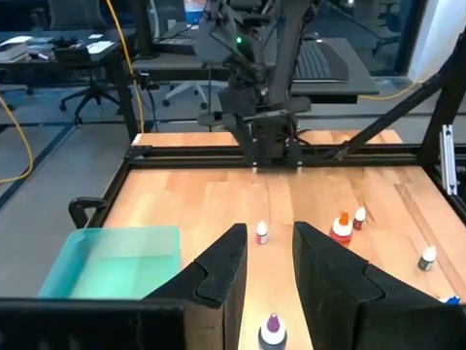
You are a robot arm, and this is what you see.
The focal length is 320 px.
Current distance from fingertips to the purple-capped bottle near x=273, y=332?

I'd put it at 29.1 centimeters.

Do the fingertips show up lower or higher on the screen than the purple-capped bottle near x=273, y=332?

The fingertips are higher in the image.

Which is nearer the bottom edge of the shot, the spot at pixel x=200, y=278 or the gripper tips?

The spot at pixel x=200, y=278 is closer to the bottom edge than the gripper tips.

